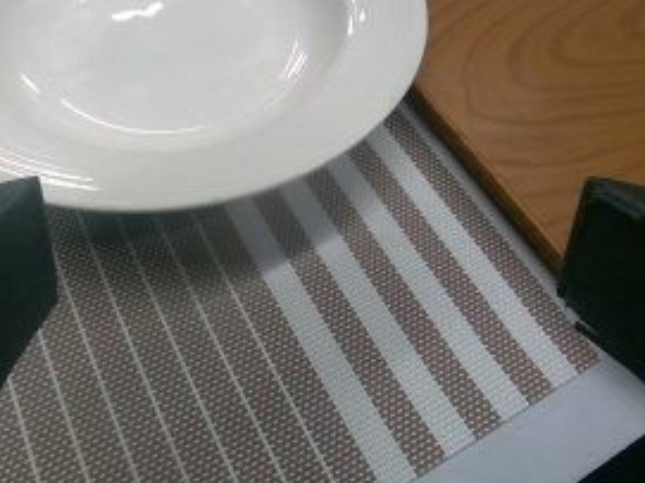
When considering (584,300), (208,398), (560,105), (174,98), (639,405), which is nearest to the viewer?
(584,300)

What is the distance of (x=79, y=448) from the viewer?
0.15 metres

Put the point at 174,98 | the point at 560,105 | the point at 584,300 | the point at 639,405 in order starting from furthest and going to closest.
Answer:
the point at 560,105 > the point at 174,98 > the point at 639,405 > the point at 584,300

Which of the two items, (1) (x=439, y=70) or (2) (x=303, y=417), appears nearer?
(2) (x=303, y=417)

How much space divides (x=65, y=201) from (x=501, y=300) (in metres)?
0.15

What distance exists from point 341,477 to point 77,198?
0.12 meters

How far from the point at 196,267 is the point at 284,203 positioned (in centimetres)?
4.2

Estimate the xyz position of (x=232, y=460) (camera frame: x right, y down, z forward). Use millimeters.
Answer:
(-27, 66, 153)

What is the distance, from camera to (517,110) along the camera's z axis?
0.761 feet

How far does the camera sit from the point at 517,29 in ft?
0.84

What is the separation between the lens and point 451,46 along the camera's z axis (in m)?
0.25

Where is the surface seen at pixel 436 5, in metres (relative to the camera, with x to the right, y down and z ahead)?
(0.055, -0.115, 0.258)

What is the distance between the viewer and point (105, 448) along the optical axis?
0.486 ft

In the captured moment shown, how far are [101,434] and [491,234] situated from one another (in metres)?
0.15

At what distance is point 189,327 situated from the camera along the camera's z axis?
0.17 m

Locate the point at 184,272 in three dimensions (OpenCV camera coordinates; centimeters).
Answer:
(-4.9, 1.1, 17.8)

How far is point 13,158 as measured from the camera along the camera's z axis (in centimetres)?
15.5

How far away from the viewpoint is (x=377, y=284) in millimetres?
188

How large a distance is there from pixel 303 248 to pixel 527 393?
0.09m

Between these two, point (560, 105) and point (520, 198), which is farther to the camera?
point (560, 105)

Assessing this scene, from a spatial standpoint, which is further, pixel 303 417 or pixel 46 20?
pixel 46 20

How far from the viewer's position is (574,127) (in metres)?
0.23

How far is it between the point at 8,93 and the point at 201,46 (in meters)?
0.08
